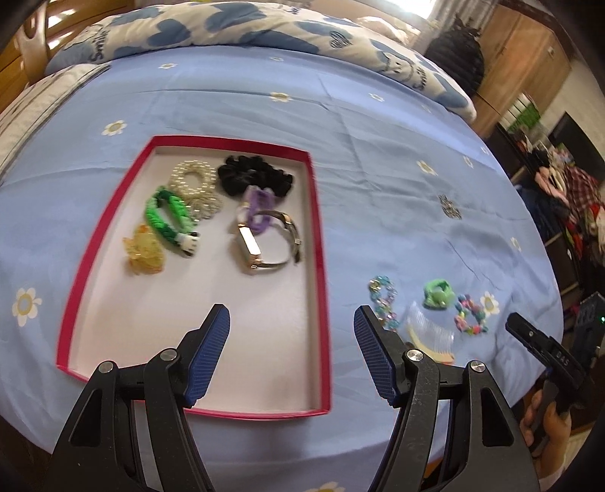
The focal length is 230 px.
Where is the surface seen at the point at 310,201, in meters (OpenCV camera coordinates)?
(0.021, -0.053, 0.253)

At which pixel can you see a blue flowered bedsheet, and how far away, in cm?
(378, 124), 44.4 cm

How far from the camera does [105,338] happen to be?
0.14 meters

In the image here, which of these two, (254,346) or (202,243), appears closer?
(254,346)

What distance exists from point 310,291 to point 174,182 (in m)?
0.19

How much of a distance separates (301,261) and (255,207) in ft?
0.23

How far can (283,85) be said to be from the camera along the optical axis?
0.44 m

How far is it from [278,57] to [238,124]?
0.48 metres

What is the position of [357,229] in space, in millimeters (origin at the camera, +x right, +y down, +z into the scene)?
(79, -24, 271)

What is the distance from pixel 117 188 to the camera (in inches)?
7.39

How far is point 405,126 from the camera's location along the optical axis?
0.49m

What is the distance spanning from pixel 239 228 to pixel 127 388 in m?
0.17

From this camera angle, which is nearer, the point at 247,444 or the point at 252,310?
the point at 247,444

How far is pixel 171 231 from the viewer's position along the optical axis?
195 mm

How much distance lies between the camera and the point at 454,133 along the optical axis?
636mm

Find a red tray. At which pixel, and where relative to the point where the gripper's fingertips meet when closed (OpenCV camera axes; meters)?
[277,321], offset (-0.011, 0.026, 0.060)

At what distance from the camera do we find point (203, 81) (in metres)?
0.39

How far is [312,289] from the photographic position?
0.20 metres

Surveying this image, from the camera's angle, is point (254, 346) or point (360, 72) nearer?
point (254, 346)
